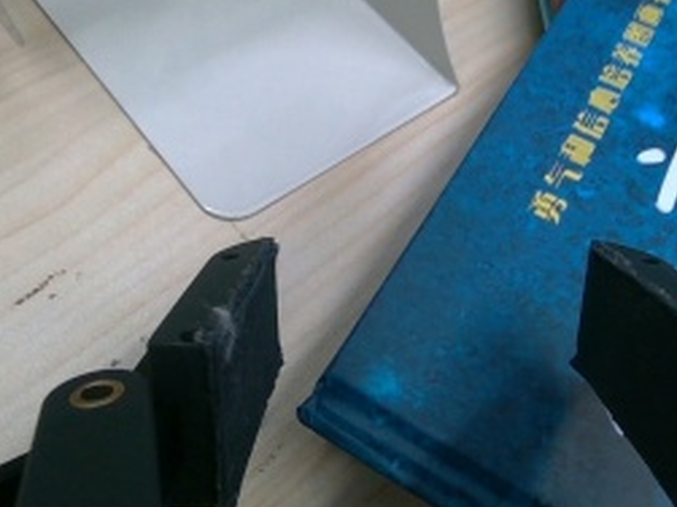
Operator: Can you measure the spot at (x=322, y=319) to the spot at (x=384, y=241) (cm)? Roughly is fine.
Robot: 3 cm
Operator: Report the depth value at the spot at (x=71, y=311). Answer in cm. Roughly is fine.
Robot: 14 cm
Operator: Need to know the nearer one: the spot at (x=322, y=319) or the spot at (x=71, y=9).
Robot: The spot at (x=322, y=319)
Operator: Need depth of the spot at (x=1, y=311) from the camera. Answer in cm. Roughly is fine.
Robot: 14 cm
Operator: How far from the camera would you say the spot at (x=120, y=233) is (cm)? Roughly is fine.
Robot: 15 cm
